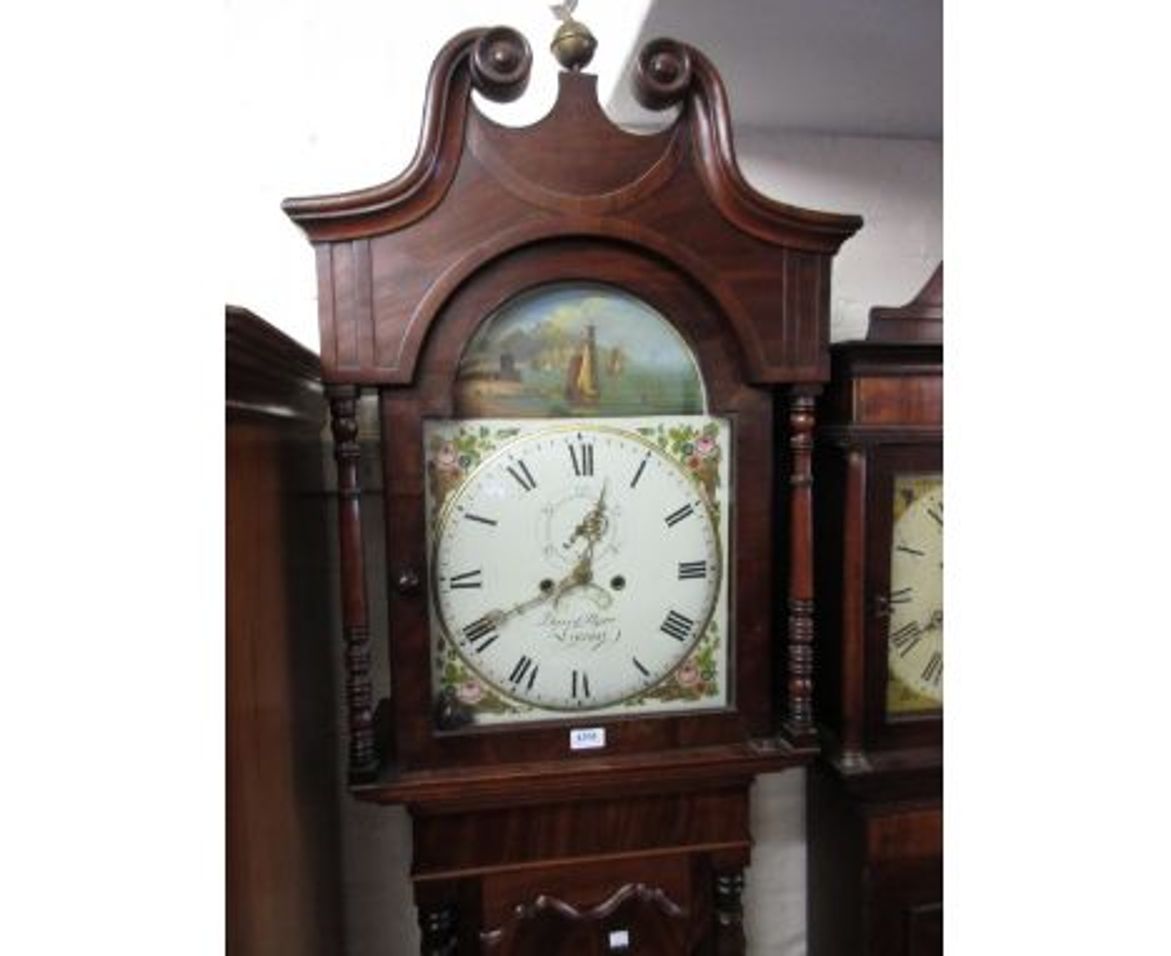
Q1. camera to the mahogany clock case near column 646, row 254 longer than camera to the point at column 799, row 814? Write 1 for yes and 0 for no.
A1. 0

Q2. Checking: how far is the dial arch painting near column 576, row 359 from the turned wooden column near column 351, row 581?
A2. 35.1cm

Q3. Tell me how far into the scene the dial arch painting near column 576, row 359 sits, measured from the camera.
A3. 93.9cm

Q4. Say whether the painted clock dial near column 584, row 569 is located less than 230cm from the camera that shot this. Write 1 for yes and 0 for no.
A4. 1

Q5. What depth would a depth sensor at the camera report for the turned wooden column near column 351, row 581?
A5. 91.4cm

